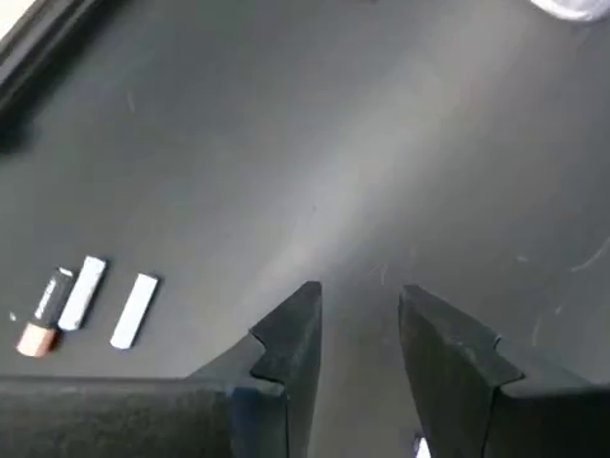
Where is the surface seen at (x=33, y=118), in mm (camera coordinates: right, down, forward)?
(-167, -68, 259)

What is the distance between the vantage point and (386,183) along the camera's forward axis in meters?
0.231

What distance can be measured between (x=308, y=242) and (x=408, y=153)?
0.076m

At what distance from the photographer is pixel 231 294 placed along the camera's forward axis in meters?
0.233

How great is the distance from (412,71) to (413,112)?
0.081ft

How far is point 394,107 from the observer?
0.236 metres

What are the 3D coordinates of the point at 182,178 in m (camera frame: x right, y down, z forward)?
(-0.071, -0.029, 0.244)

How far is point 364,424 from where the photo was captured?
0.710 feet

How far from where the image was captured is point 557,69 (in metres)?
0.229

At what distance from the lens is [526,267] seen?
0.714ft

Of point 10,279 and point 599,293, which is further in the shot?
point 10,279

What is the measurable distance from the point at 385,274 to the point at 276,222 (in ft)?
0.222

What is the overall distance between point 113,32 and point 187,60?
5.3 centimetres

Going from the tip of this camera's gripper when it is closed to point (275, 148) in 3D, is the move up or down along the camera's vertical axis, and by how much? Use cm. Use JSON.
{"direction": "up", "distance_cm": 6.7}

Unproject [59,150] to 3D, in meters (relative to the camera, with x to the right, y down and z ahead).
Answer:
(-0.149, -0.047, 0.255)

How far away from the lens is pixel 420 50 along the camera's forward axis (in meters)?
0.238

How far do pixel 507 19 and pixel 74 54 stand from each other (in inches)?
10.39

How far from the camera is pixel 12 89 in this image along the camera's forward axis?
10.19 inches

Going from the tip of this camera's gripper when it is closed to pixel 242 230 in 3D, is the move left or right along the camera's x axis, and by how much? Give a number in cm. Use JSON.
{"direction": "left", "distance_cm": 5.0}

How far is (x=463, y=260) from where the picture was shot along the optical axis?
0.727 ft

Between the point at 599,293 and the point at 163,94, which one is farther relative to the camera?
the point at 163,94

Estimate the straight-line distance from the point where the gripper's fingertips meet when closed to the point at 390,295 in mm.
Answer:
120

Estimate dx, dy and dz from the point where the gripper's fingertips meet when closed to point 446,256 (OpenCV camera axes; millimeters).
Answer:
(63, -5, 114)

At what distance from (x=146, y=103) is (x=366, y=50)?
136 millimetres
